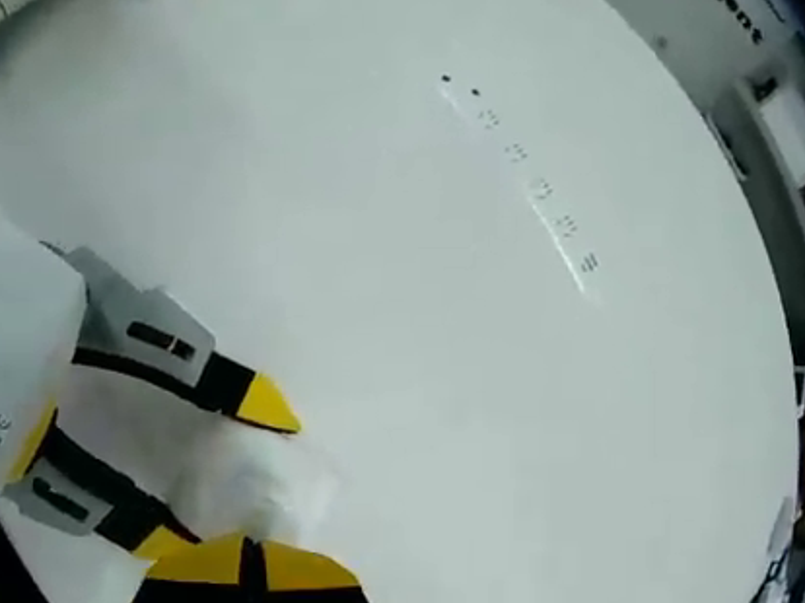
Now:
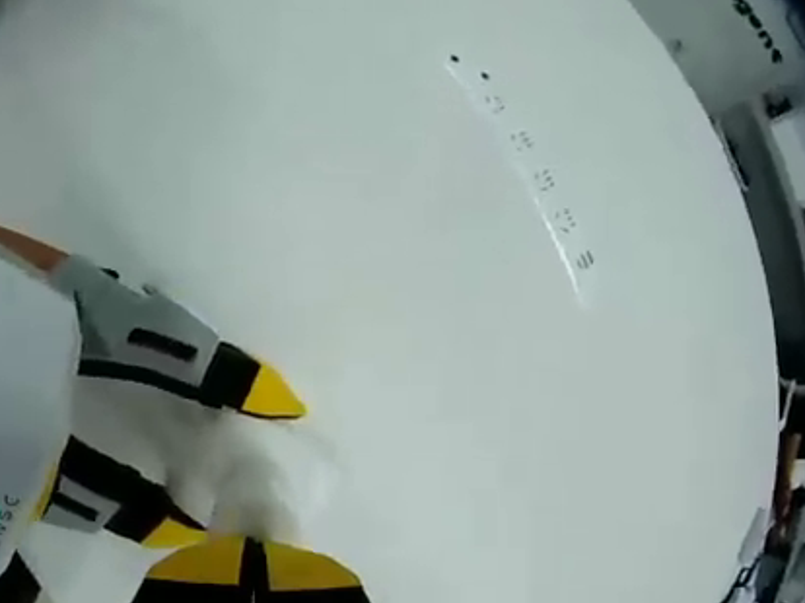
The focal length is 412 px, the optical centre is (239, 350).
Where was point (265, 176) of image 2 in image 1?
[266, 201]
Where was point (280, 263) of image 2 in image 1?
[284, 285]
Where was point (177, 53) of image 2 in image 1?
[178, 88]
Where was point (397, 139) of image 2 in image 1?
[393, 158]
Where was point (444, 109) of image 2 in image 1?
[437, 127]
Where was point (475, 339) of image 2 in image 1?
[483, 351]
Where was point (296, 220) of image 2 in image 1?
[298, 243]
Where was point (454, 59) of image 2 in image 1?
[445, 79]
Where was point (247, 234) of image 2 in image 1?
[251, 258]
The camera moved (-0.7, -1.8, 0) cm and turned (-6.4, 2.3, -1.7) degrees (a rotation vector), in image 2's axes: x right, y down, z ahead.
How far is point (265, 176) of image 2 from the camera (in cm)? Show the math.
In image 1: (266, 201)
Lens distortion: too large to triangulate
Depth by eye ≈ 30.3 cm
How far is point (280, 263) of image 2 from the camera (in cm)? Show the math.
In image 1: (284, 285)
Lens distortion: small
Without the rotation = (284, 285) rotated by (6.4, -2.3, 1.7) degrees = (271, 238)
Disparity in y = 238 − 263 = -25 px
Pixels from centre = 238 − 350 = -112 px
Depth = (focal length × move down − pixels from centre × move ahead) / disparity = (412 × (-1.8) − (-112) × 0) / (-25) = (-741.6 − 0) / (-25) = -741.6 / (-25) = 29.7 cm
